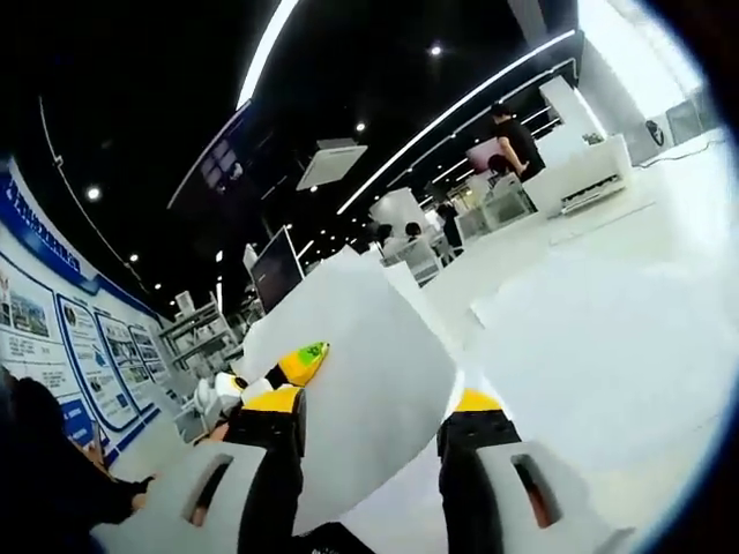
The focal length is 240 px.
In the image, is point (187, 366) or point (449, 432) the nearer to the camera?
point (449, 432)

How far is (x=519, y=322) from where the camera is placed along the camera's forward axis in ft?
0.837

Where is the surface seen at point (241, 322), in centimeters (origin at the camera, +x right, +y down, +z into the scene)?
(-281.7, 92.7, 476.7)

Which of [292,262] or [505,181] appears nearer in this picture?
[292,262]

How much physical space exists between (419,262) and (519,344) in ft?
9.388

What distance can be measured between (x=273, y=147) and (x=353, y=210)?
5026mm

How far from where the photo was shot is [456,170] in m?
5.625

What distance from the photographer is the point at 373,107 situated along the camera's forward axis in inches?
109.49

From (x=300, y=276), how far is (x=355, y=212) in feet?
16.565

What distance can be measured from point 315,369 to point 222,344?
485.4 centimetres

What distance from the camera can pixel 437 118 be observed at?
3451mm

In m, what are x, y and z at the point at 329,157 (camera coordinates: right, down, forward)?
(-0.554, -1.681, 2.996)

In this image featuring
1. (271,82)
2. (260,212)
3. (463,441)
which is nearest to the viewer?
(463,441)

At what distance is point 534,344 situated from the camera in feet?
0.652

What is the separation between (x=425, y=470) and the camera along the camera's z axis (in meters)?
0.135

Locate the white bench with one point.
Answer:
(624, 346)

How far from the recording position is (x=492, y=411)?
77mm

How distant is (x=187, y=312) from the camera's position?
3.547 meters

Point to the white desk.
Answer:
(601, 334)
